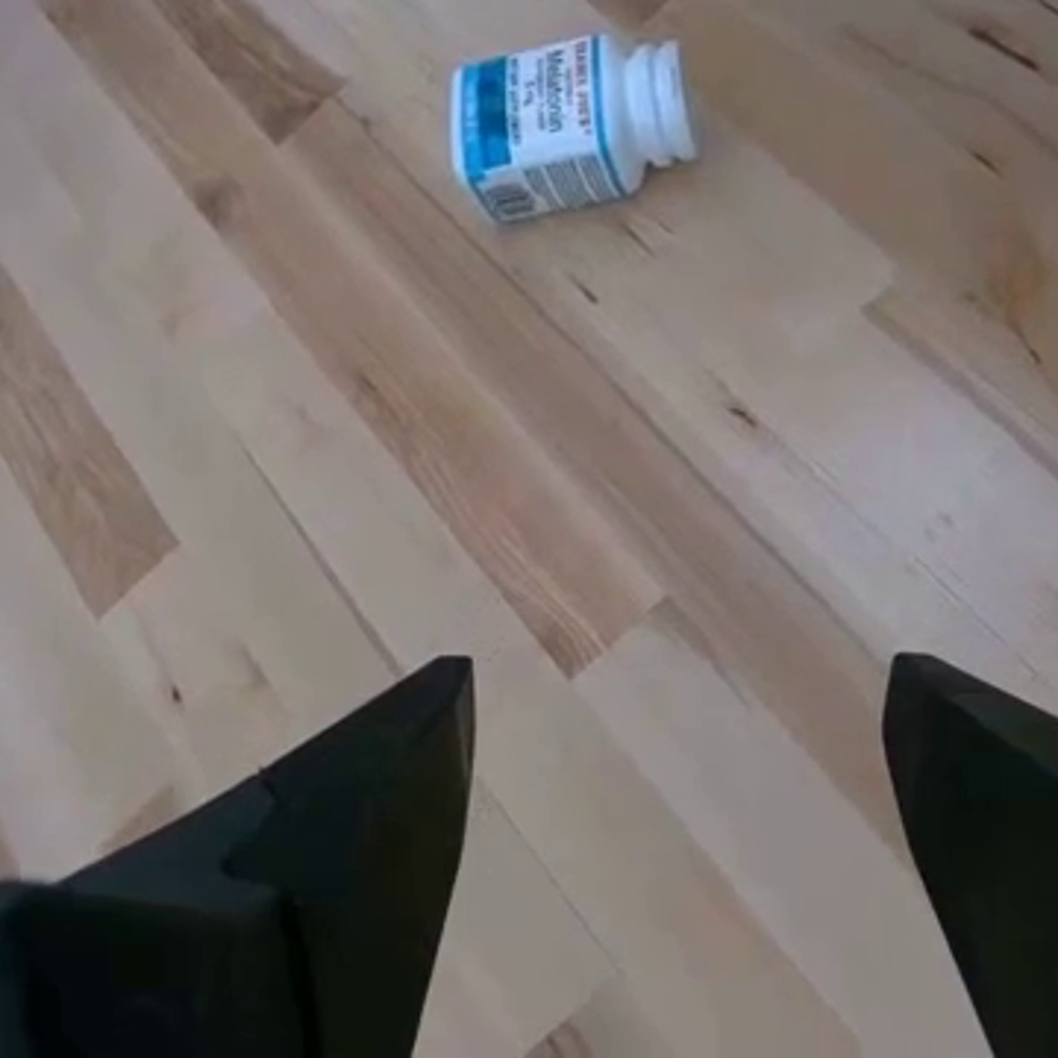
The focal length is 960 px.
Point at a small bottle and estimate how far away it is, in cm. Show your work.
Location: (568, 113)
Opposite edges: (450, 149), (686, 100)
Apparent size = √((686 − 450)² + (149 − 100)²) = 241 px
Actual size ≈ 8.4 cm
Distance = focal length × actual size ÷ apparent size = 960 × 8.4 ÷ 241 = 33.5 cm
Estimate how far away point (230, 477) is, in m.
0.38
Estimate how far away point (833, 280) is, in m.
0.33
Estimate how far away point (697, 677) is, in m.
0.31
